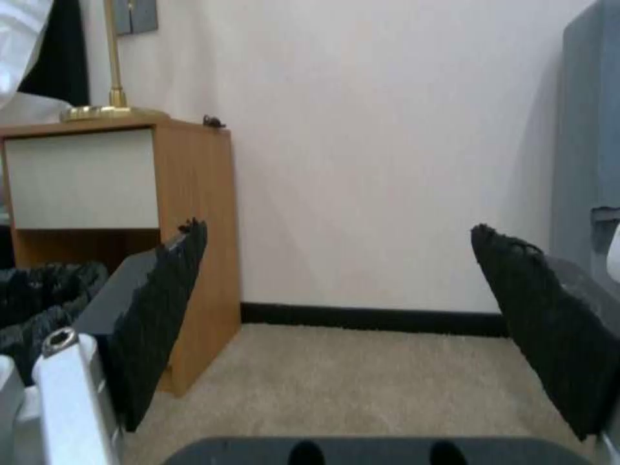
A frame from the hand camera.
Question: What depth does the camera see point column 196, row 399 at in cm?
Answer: 65.9

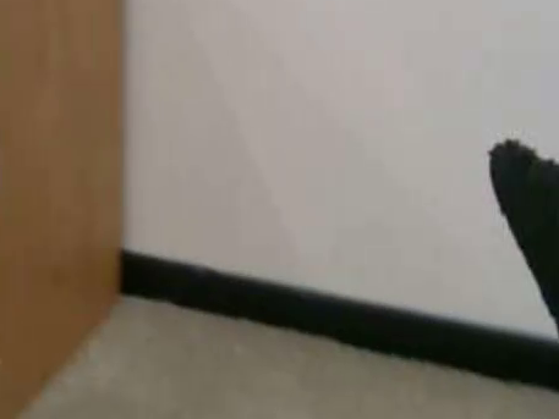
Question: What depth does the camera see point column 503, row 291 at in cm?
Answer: 75.9

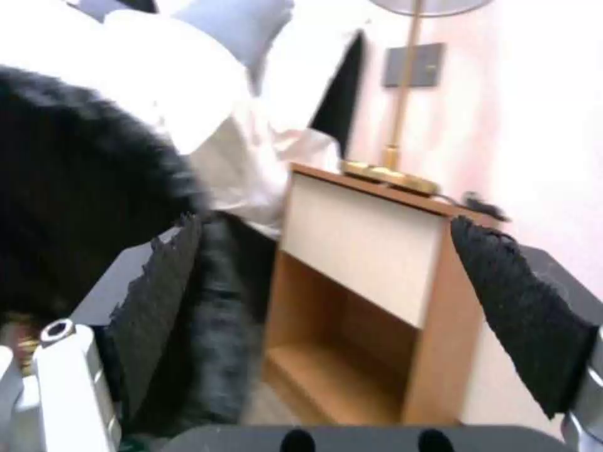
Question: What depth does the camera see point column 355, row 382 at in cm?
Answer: 76.4

